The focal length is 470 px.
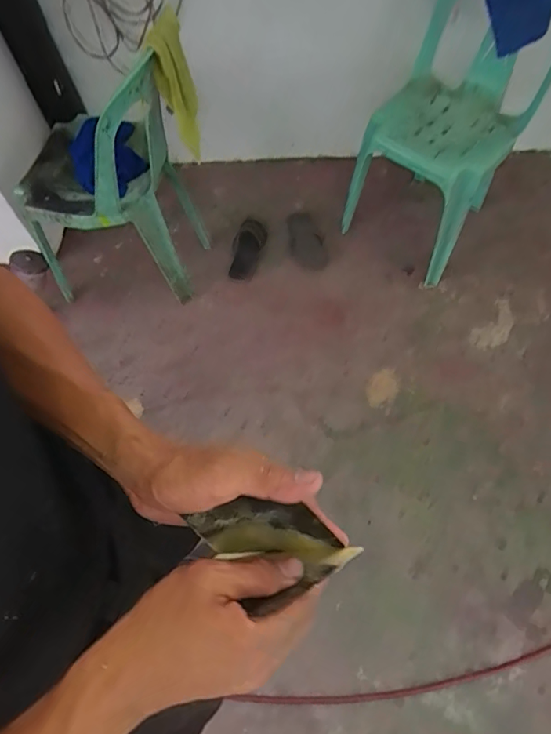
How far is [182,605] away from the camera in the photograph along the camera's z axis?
0.28 meters

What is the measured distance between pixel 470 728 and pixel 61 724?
3.956 ft

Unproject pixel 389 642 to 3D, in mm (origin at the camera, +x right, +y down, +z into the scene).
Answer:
(286, 689, 1135)

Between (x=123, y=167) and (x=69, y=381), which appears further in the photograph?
(x=123, y=167)

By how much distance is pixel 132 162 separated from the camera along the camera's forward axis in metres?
1.54

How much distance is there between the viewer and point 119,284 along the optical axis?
1.87m

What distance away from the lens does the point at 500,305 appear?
5.288ft

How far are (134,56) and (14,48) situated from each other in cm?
43.5

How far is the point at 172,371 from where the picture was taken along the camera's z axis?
1.75 meters

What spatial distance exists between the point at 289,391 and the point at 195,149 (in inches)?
30.58

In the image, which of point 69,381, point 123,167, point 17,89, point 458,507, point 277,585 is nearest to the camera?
point 277,585

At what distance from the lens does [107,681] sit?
0.26 m

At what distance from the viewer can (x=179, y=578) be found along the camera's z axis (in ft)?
0.96

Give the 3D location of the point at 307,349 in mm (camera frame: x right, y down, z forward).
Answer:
(109, -56, 1597)

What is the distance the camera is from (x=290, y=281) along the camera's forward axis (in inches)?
67.94

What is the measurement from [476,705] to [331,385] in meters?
0.93

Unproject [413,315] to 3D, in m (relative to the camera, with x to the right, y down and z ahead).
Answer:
(0.476, -0.173, 1.642)

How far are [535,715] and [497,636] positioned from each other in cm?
18.2

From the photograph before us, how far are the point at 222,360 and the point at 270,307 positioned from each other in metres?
0.25

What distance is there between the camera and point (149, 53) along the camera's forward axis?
44.33 inches

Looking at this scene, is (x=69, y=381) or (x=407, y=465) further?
(x=407, y=465)

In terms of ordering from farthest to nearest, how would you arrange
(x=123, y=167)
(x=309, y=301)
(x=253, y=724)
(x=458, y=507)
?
1. (x=309, y=301)
2. (x=123, y=167)
3. (x=458, y=507)
4. (x=253, y=724)

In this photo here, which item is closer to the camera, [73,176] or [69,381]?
[69,381]
